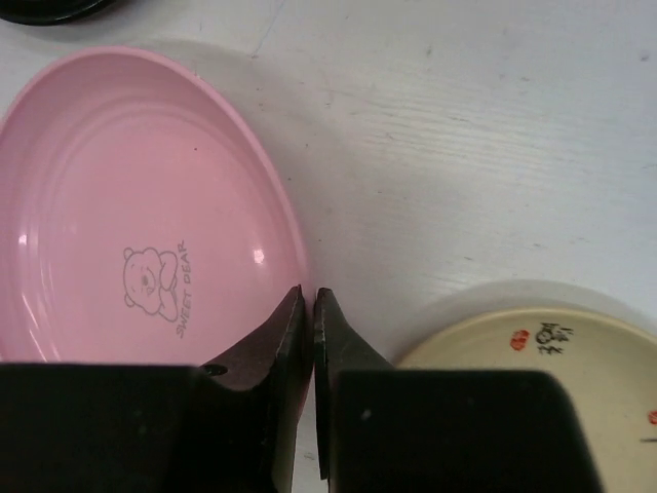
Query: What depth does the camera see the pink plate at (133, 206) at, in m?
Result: Seen from the camera, the pink plate at (133, 206) lies at a depth of 0.189 m.
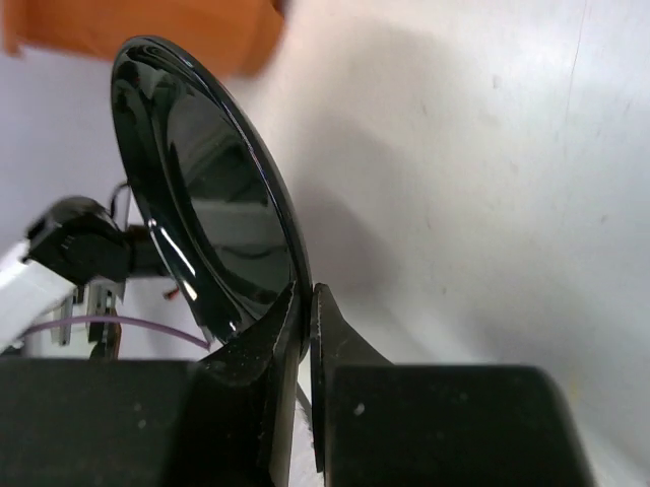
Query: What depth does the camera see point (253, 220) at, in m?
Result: Seen from the camera, point (253, 220) lies at a depth of 0.188 m.
